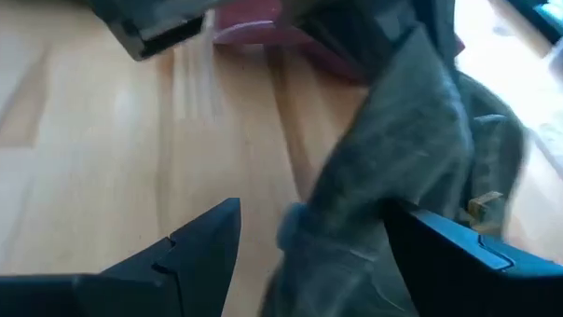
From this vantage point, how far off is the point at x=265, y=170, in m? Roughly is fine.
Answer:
0.23 m
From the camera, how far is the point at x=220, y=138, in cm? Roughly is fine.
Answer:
24 cm
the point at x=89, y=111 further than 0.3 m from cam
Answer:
no
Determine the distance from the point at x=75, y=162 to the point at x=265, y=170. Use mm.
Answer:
131 mm
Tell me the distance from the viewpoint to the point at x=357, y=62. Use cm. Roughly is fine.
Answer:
11 cm
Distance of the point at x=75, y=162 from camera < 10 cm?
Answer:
no
